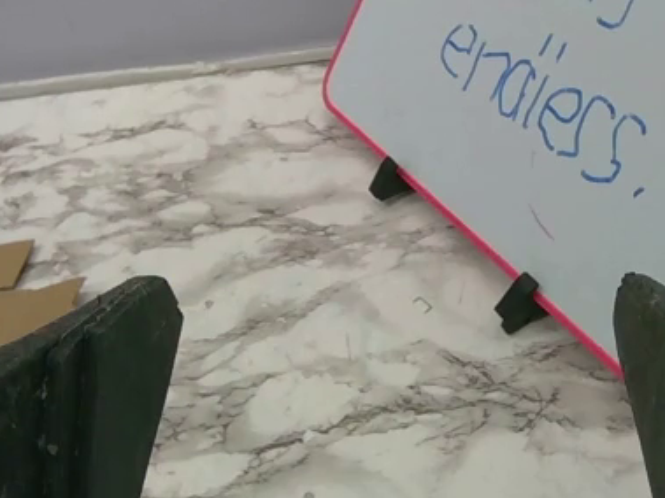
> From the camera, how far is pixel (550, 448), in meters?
Approximately 0.422m.
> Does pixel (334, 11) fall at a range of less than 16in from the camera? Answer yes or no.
No.
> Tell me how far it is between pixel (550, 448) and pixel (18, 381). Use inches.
Approximately 14.7in.
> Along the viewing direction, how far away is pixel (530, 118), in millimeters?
Approximately 469mm.
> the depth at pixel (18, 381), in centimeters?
Approximately 9.9cm.
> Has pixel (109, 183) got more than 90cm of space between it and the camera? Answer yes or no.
No.
